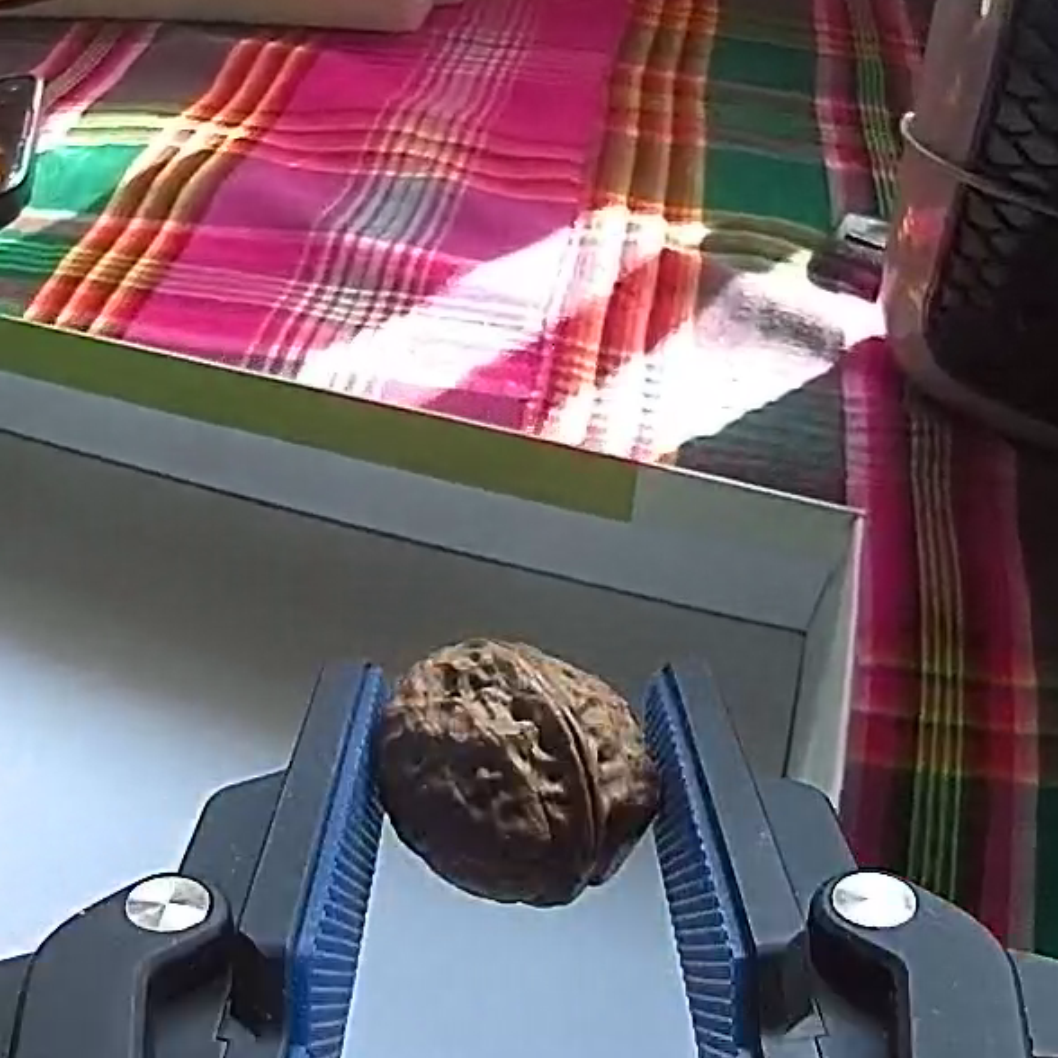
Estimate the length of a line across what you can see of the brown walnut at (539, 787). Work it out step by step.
Physical span ≈ 2.8 cm
Edge pixels: (380, 714), (645, 836)
Apparent span = √((645 − 380)² + (836 − 714)²) = 292 px
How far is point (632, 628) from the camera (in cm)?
19.3
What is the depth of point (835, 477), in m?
0.226
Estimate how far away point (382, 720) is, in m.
0.108
